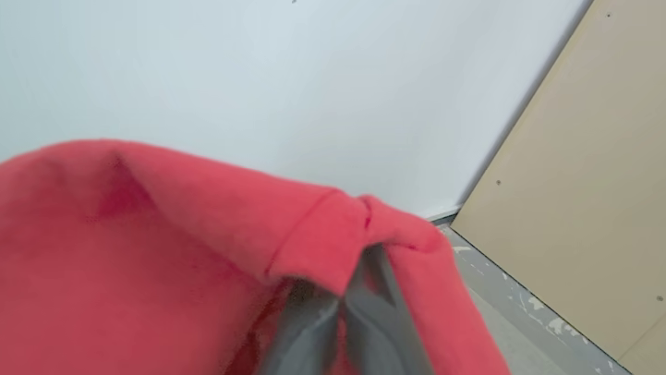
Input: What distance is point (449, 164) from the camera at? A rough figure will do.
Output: about 1128mm
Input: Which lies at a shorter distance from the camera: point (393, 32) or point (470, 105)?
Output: point (393, 32)
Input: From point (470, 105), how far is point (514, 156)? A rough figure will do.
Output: about 301mm
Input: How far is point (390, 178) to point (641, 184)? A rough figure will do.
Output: about 627mm
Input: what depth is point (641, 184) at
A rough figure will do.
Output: about 1057mm
